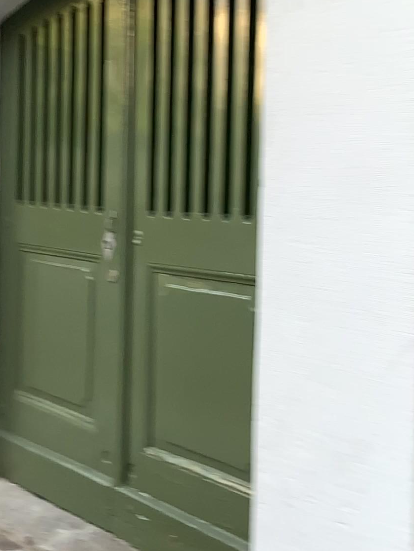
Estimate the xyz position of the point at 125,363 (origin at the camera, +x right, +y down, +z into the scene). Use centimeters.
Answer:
(-27, 29, 267)

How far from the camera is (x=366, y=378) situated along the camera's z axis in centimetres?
169

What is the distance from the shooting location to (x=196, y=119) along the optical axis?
2356 millimetres

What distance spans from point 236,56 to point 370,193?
76 cm

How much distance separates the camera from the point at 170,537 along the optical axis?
8.27 ft

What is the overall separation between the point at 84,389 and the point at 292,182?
1.38 meters

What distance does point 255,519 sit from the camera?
6.45 ft

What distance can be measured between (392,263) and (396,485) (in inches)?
17.5

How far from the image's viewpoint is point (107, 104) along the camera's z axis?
8.78 ft

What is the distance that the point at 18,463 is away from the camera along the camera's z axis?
125 inches

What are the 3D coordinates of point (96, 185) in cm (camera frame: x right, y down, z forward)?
(-39, -31, 276)

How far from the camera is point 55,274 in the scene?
299 cm

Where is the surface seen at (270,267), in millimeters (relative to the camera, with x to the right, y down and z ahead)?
(149, -20, 1883)

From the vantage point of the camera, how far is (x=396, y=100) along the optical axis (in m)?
1.59

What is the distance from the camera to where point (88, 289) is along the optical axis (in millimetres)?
2823
